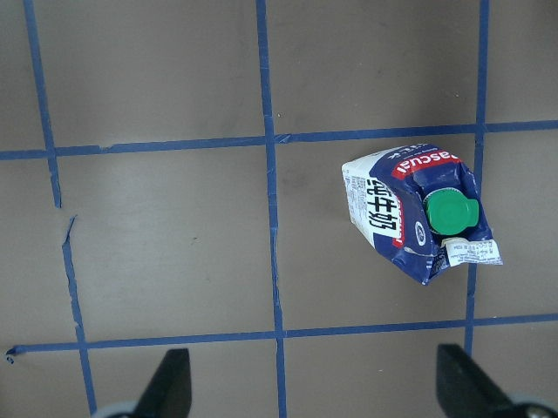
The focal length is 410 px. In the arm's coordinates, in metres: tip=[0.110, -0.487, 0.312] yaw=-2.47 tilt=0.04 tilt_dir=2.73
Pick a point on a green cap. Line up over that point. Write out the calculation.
Green cap: pixel (452, 212)
Spot straight below the gripper: (286, 220)
Gap right in the picture: about 0.107 m
Gap up in the picture: about 0.035 m
Picture right, in the arm's axes = (cos(yaw), sin(yaw)) = (cos(-2.47), sin(-2.47)) = (-0.783, -0.622)
Picture up, in the arm's axes = (-sin(yaw), cos(yaw)) = (0.622, -0.783)
Move = gap right * picture right + gap up * picture up = 0.107 * (-0.783, -0.622) + 0.035 * (0.622, -0.783) = (-0.062, -0.094) m
Goal = tip + move = (0.110, -0.487) + (-0.062, -0.094) = (0.048, -0.581) m
Distance to move = sqrt((-0.062)^2 + (-0.094)^2) = 0.113 m
Already lined up (within 0.02 m)? 0.113 >= 0.02, so no
